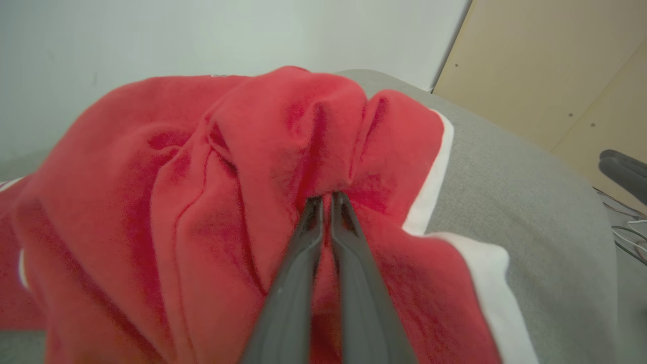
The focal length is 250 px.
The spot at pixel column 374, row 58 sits 74.9 cm from the camera.
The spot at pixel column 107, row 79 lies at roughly 33.3 cm from the camera.
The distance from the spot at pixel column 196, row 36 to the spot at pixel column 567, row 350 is 57.1 cm.
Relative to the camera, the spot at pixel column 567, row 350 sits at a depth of 16.6 cm.
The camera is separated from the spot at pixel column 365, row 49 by 69.6 cm.
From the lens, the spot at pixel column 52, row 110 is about 30.5 cm away.
